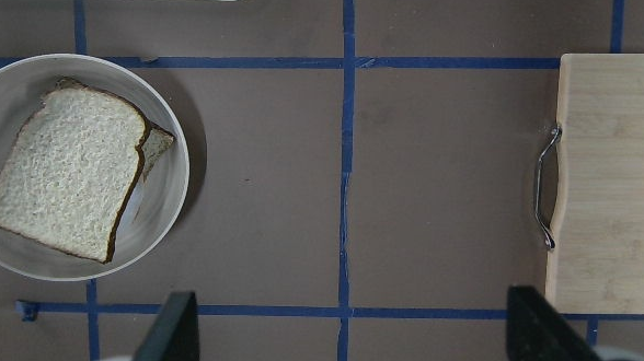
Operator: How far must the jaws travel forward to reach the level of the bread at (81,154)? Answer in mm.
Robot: 295 mm
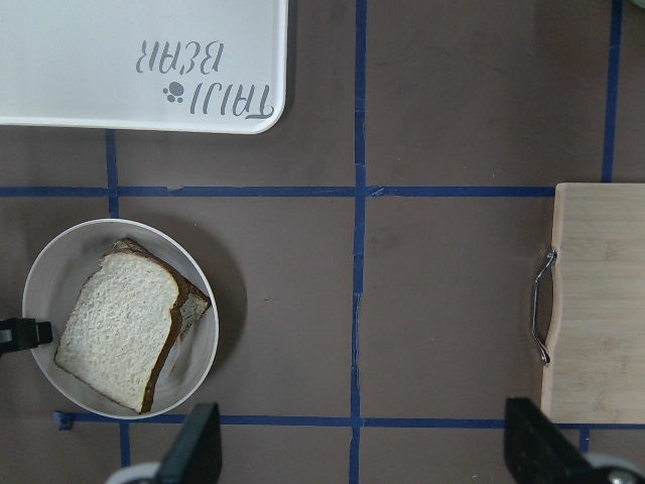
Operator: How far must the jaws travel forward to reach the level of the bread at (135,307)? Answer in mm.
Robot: 287 mm
